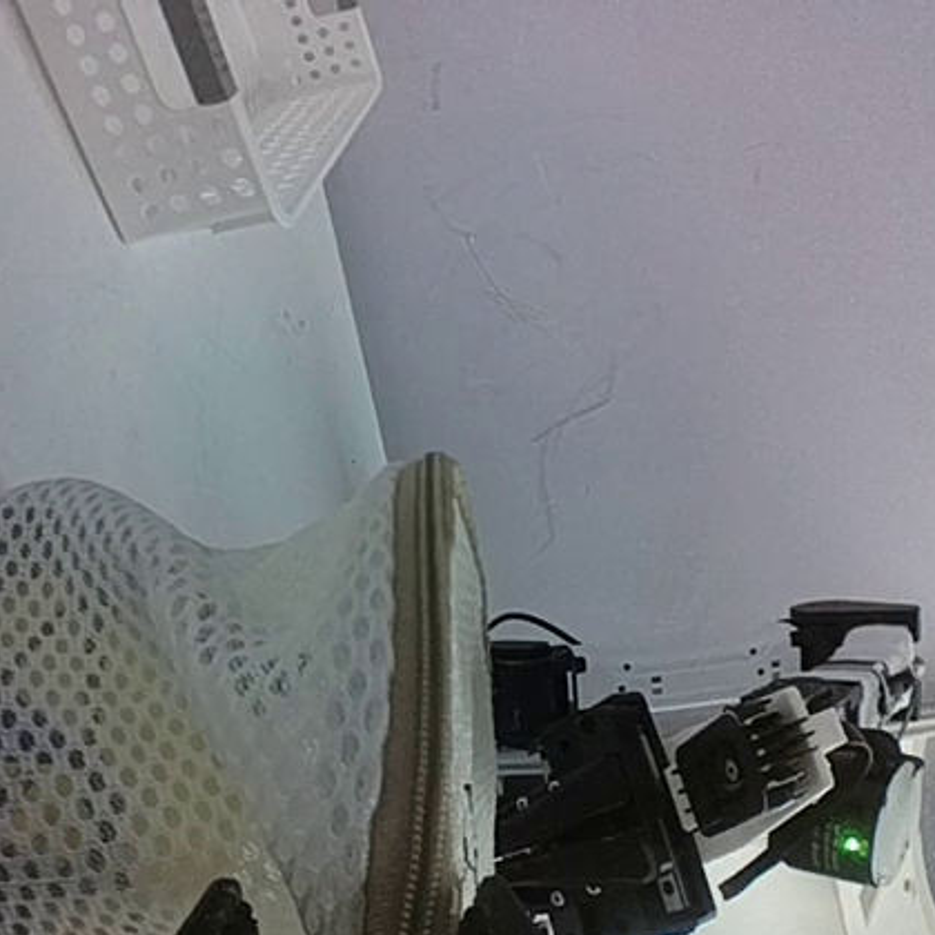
Relative to my fingers, the white perforated plastic basket near column 212, row 110 is on my left.
Moving straight along its axis, the tool tip reaches the level of the white perforated plastic basket near column 212, row 110 after 244mm.
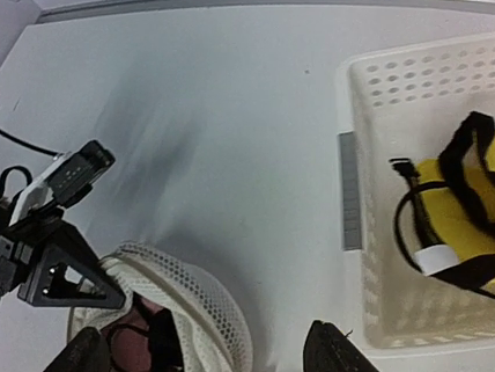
Relative to my fingers, the black strap near column 477, row 130 is on my right.
Moving straight along its axis, the tool tip reaches the level of the black strap near column 477, row 130 after 169mm.
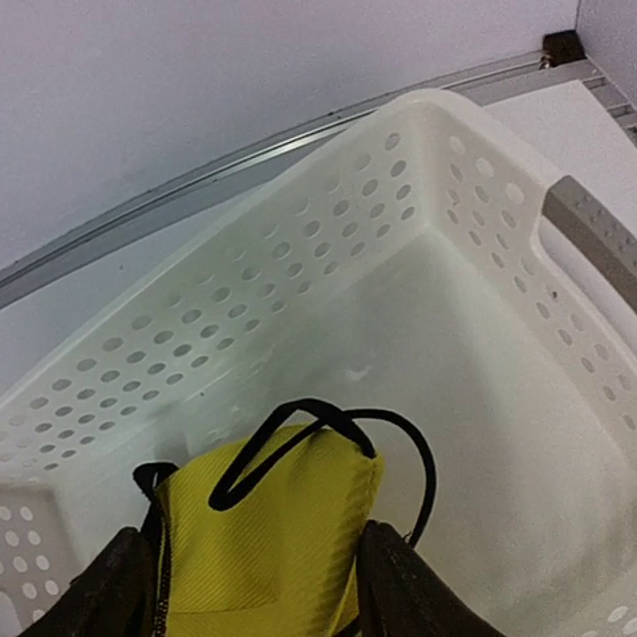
Moving straight along its axis, the tool tip reaches the level of the bag near column 258, row 543 after 46mm.
